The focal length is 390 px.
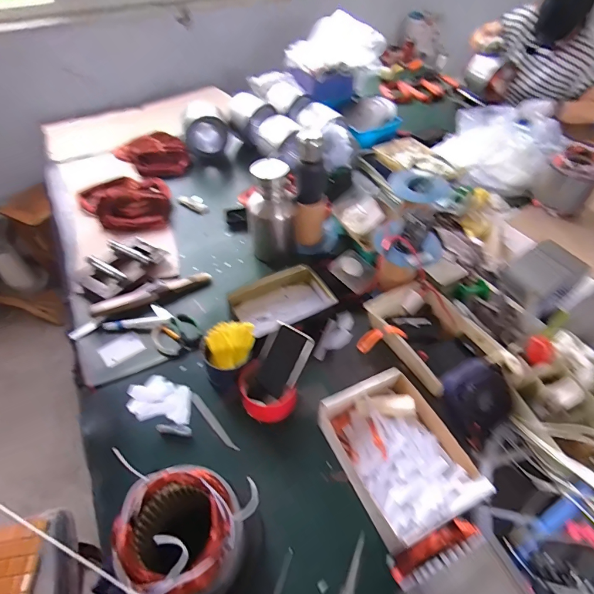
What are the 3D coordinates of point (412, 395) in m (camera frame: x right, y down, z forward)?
(0.218, 0.186, 0.727)

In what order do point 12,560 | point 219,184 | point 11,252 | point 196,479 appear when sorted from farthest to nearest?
1. point 11,252
2. point 219,184
3. point 12,560
4. point 196,479

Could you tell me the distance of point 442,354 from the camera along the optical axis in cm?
86.9

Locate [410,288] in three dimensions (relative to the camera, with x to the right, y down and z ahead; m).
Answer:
(0.265, -0.020, 0.903)

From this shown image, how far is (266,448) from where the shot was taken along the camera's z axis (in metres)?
0.728

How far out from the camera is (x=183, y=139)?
1.317 m

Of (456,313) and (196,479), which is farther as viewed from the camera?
(456,313)

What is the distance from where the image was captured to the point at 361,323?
912mm

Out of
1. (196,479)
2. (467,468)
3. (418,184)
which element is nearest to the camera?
(196,479)

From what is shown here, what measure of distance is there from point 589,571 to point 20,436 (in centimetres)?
174.9

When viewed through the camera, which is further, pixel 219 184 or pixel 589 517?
pixel 219 184

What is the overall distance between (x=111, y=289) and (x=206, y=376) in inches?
13.27

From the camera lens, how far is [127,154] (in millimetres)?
1327

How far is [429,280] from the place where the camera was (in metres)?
0.919

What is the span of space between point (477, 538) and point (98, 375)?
72.2 cm

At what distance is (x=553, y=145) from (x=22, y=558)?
1864mm

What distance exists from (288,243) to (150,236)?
15.56 inches

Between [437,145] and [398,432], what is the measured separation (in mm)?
1082

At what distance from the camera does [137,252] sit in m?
0.973

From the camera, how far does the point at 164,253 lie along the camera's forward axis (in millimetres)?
1030

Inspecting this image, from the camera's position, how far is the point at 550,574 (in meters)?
0.512

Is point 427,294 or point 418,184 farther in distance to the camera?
point 418,184

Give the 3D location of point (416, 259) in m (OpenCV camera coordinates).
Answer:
(0.266, -0.084, 0.863)
